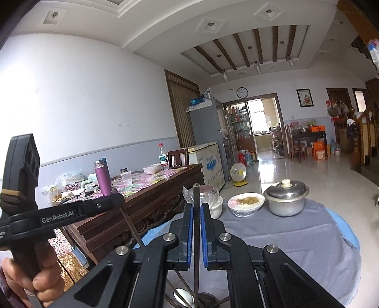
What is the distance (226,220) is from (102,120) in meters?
1.605

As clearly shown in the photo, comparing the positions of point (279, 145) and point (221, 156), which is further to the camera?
point (279, 145)

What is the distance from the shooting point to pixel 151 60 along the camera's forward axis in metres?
2.392

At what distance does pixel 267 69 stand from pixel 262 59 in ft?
2.476

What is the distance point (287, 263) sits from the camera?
0.046 metres

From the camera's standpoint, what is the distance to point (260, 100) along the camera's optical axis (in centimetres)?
421.6

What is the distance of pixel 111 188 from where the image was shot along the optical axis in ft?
2.084

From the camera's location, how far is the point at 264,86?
387.6cm

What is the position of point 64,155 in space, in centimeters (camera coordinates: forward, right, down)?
(106.3, -116.0, -2.3)

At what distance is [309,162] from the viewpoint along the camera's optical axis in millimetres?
2820

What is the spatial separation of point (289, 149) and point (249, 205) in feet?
13.496

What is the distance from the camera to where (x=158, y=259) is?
0.057 m

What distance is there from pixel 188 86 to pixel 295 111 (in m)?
3.130

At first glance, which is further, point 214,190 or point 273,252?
point 214,190

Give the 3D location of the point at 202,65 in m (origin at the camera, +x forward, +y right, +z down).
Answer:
(3.213, 0.276, -2.142)

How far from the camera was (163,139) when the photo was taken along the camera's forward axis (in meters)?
2.430

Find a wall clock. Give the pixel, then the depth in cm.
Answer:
[242,92], 426.1 cm
